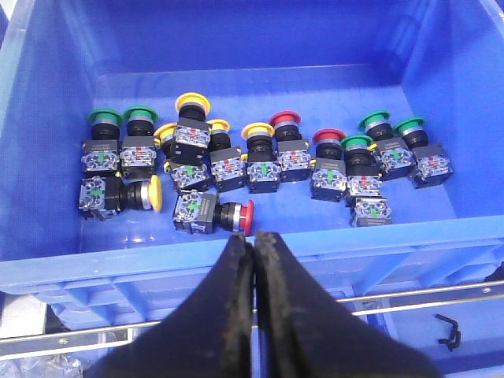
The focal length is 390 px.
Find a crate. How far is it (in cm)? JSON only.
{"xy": [329, 61], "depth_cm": 52.8}
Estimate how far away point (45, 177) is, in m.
0.316
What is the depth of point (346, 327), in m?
0.070
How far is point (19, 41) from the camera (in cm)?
30.0
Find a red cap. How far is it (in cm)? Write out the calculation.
Location: (327, 133)
Edges: (313, 137), (343, 133)
Size in pixels = √((343 − 313)² + (137 − 133)²) = 30 px
Real size ≈ 3.4 cm
Distance = focal length × real size / size in pixels = 390 × 3.4 / 30 = 44.2 cm
